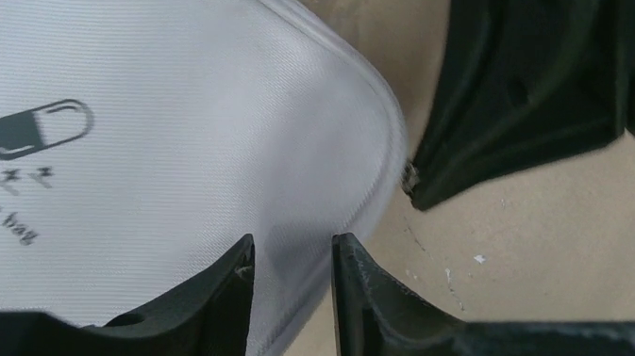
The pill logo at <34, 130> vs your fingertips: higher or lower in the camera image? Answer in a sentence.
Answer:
In the camera image, the pill logo at <34, 130> appears higher than the fingertips.
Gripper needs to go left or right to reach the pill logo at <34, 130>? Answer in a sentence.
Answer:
To reach the pill logo at <34, 130>, the hand has to go left.
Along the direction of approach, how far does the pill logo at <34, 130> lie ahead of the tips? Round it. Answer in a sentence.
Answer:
The forward distance from the fingertips along the approach axis to the pill logo at <34, 130> is 4 cm.
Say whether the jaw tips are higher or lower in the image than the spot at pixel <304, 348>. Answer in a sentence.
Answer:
The jaw tips are higher in the image.
